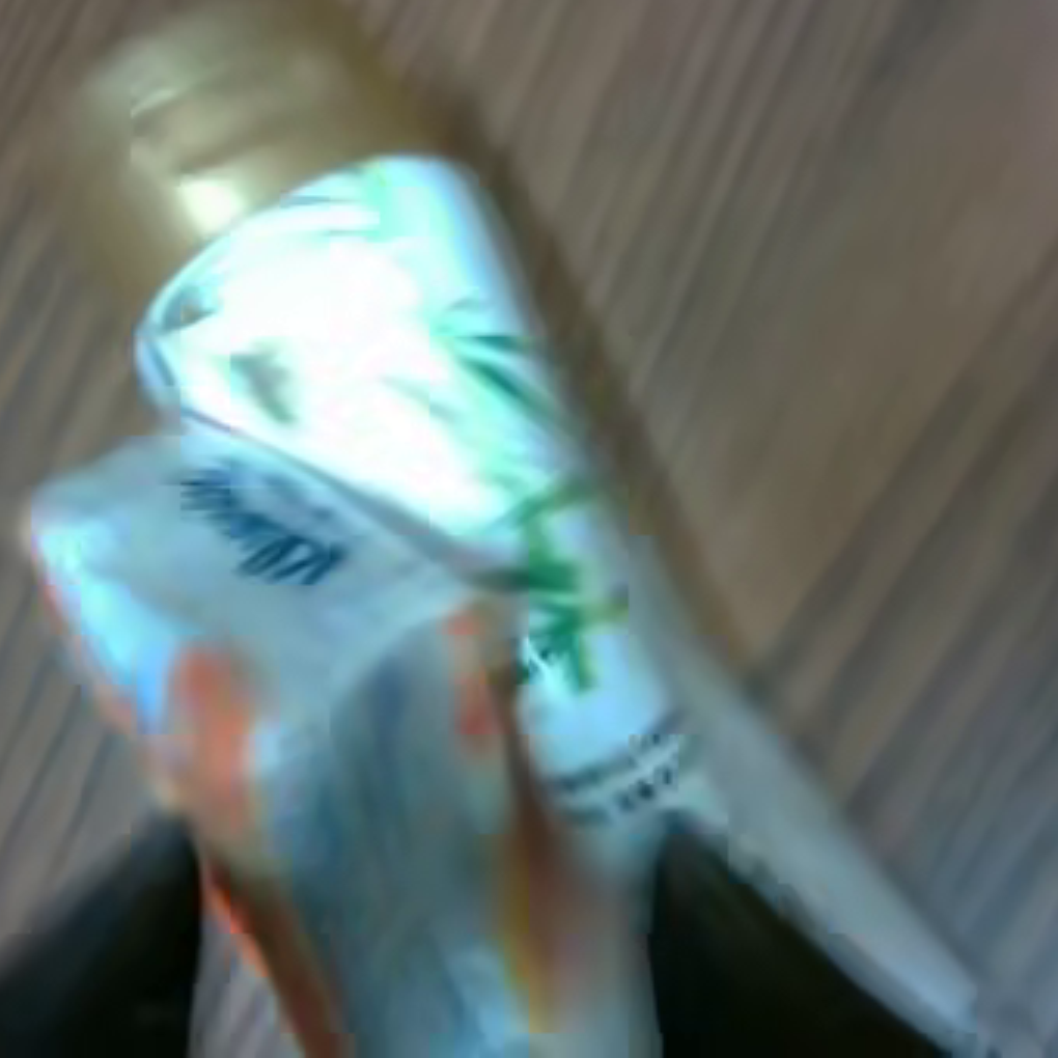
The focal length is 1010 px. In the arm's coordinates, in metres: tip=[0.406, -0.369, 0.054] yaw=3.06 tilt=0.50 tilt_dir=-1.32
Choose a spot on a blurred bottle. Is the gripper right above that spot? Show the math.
Blurred bottle: pixel (365, 343)
Where the gripper would land: (492, 738)
Error right in the picture ≈ -0.013 m
Error up in the picture ≈ 0.055 m
Picture right, in the arm's axes = (cos(yaw), sin(yaw)) = (cos(3.06), sin(3.06)) = (-0.997, 0.082)
Picture up, in the arm's axes = (-sin(yaw), cos(yaw)) = (-0.082, -0.997)
Move = error right × picture right + error up × picture up = -0.013 × (-0.997, 0.082) + 0.055 × (-0.082, -0.997) = (0.008, -0.056) m
Goal = tip + move = (0.406, -0.369) + (0.008, -0.056) = (0.414, -0.425) m
Length of the move = √(0.008² + (-0.056)²) = 0.057 m
Lined up (within 0.02 m)? 0.057 ≥ 0.02, so no
